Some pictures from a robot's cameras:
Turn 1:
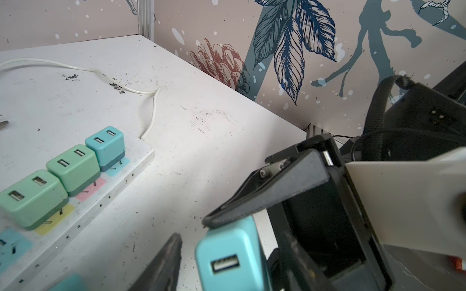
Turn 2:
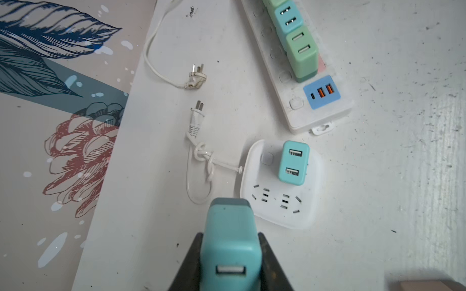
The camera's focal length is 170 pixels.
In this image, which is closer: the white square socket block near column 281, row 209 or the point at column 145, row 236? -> white square socket block near column 281, row 209
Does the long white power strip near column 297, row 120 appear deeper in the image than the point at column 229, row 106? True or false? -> False
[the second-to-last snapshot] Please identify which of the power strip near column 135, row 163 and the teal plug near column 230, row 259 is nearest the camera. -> teal plug
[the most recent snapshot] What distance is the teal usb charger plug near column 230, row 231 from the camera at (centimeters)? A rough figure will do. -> 8
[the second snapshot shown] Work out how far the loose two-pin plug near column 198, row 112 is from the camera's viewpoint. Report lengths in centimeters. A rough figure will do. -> 31
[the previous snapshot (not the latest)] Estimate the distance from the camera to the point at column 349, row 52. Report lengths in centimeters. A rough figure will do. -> 46
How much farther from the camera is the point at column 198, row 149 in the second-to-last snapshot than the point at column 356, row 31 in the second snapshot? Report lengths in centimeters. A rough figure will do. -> 12
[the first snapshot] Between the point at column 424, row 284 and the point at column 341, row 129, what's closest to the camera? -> point at column 424, row 284
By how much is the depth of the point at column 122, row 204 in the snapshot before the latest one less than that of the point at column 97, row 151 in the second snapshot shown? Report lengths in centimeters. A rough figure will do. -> 17
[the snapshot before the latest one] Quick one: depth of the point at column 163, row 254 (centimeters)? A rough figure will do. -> 8
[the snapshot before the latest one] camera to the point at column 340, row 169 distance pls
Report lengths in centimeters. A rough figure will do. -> 12
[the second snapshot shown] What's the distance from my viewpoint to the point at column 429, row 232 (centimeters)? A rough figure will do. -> 18
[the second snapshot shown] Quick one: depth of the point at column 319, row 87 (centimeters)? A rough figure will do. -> 22
